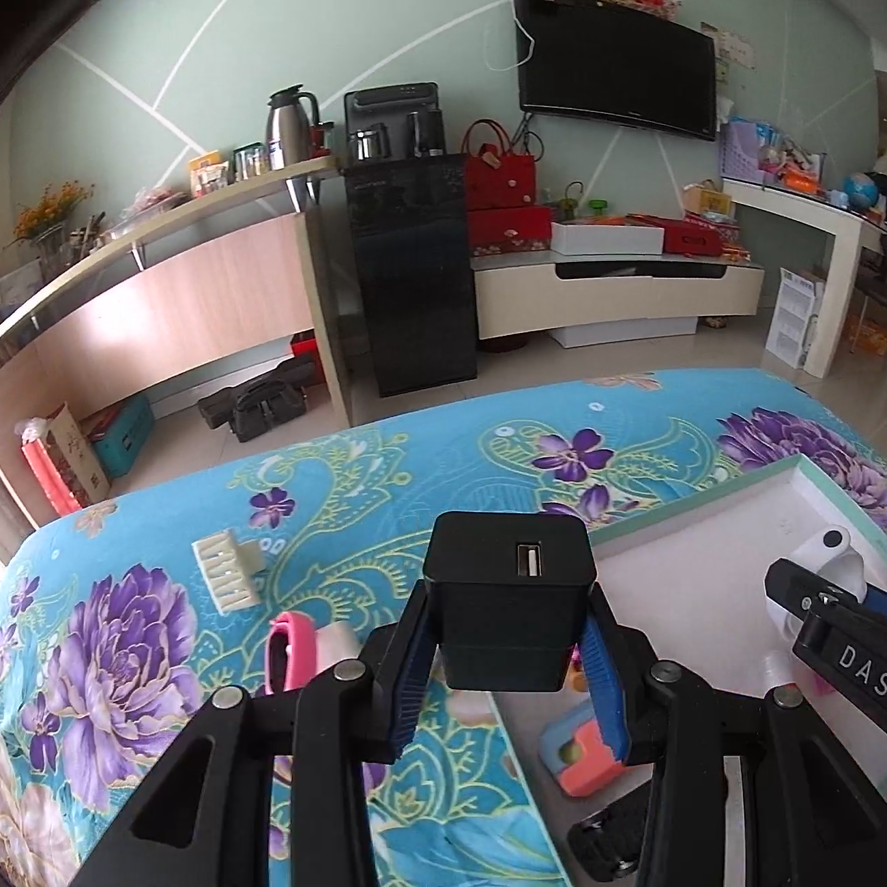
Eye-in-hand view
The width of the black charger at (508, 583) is 0.038 meters.
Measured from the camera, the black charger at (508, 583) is 0.095 meters away.
